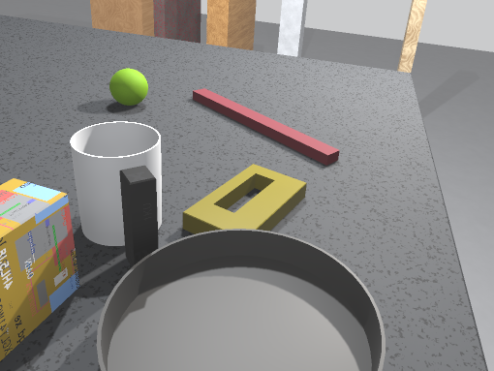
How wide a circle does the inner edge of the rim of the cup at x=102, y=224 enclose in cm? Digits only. 5.0
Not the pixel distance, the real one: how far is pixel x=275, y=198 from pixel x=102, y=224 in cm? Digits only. 11.8
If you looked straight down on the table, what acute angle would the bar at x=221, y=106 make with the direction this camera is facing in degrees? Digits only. 44
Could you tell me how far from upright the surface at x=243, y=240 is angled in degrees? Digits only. 3
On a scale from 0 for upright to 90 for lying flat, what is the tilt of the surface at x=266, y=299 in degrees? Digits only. 90
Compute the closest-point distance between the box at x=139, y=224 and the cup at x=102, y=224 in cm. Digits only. 1.0
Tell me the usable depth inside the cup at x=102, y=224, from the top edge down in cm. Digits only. 5.4
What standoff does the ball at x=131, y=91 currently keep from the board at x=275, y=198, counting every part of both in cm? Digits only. 18.1
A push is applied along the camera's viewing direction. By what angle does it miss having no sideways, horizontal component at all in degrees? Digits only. 59
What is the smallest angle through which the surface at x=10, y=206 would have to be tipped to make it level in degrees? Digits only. 0
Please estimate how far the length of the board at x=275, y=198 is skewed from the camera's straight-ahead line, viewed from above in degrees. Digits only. 31
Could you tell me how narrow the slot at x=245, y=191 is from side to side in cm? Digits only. 1.8
